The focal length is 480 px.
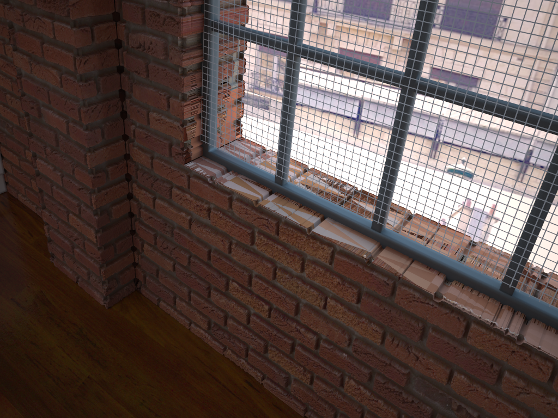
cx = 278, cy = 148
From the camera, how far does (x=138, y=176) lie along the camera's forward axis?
5.29 ft

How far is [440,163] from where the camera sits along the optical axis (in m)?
4.73

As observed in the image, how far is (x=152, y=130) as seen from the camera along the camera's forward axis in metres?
1.50

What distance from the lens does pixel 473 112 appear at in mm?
4393

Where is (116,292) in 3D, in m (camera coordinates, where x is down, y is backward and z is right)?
(0.55, -1.84, -0.62)

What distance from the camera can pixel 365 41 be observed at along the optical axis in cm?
460

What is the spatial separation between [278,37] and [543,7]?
348 centimetres

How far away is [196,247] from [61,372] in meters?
0.61

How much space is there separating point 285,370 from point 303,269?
1.39 ft

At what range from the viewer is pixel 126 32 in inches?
55.2

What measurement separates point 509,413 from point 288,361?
0.64m

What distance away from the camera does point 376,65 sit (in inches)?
39.8

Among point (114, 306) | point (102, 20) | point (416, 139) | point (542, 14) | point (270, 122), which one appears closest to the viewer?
point (102, 20)

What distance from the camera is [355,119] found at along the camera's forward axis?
4971 mm

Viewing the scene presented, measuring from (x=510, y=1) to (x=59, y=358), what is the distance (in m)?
3.98

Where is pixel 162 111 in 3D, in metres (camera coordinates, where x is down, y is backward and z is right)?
(-0.11, -1.44, -0.35)

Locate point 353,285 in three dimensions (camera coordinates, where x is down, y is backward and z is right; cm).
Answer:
(34, -120, 19)

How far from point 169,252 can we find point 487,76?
3.53 meters

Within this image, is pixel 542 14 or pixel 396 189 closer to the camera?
pixel 542 14

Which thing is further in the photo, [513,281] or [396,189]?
[396,189]

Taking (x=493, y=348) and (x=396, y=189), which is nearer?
(x=493, y=348)

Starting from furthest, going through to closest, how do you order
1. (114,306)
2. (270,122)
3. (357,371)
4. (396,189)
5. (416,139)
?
(270,122)
(396,189)
(416,139)
(114,306)
(357,371)

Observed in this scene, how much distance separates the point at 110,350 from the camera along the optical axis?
165 centimetres
